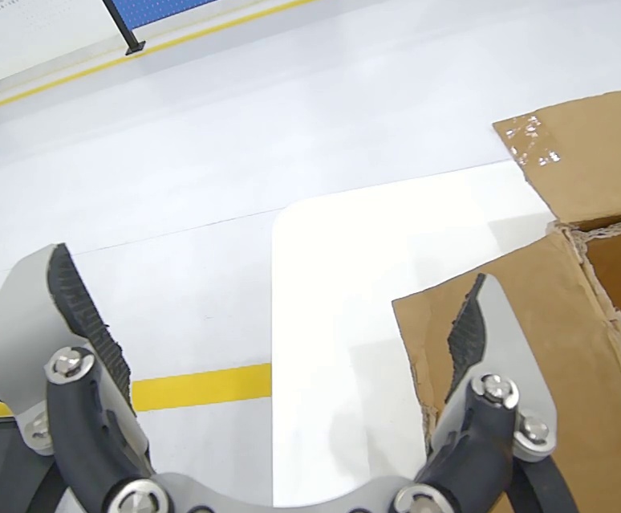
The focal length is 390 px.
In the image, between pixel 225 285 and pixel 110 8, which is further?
pixel 110 8

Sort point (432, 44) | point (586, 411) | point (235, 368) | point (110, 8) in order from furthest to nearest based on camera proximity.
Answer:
point (110, 8) → point (432, 44) → point (235, 368) → point (586, 411)

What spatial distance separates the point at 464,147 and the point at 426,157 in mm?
142

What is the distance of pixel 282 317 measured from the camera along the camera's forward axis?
1.393 ft

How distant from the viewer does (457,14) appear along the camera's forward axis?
79.87 inches

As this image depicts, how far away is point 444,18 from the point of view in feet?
6.661

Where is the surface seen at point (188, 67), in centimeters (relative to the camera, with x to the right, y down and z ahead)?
(-73.6, -115.3, 227.5)

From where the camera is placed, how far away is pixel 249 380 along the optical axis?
1.120 meters

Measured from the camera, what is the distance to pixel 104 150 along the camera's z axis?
1945mm

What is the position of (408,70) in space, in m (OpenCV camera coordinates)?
(0.456, -0.864, 1.821)

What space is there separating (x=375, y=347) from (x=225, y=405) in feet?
2.752

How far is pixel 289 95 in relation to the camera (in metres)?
1.886

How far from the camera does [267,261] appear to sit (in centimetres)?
134.8

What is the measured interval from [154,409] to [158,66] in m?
2.157

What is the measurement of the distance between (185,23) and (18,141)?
4.478ft

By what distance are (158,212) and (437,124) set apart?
119.8cm

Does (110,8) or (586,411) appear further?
(110,8)

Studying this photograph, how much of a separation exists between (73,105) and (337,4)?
1777 millimetres

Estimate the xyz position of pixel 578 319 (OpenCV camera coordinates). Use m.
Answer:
(0.149, 0.035, 0.221)

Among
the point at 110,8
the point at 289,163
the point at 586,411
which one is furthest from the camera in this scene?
the point at 110,8

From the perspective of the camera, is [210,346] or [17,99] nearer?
[210,346]

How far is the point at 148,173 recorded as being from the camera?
5.765ft

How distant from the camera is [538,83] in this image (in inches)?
63.32
